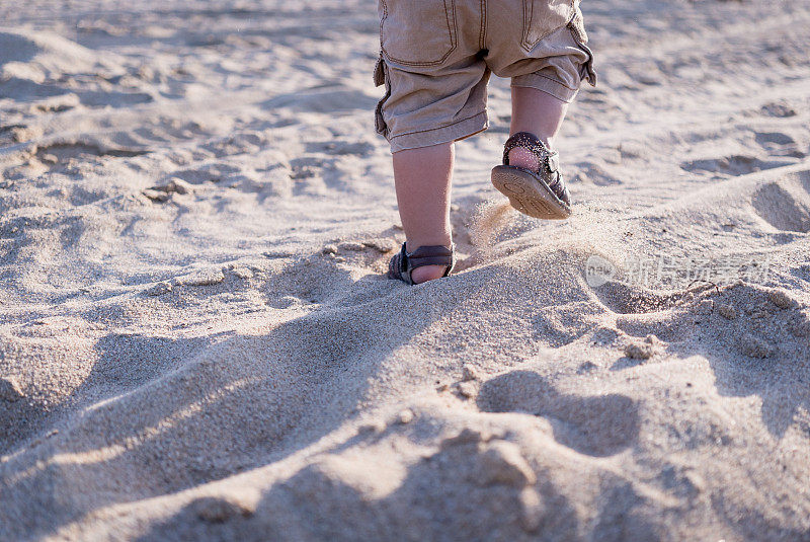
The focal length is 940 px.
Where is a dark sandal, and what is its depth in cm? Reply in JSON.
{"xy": [534, 183], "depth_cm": 117.9}
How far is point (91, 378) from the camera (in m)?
1.063
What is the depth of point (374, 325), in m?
1.139
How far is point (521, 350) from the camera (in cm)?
106.9
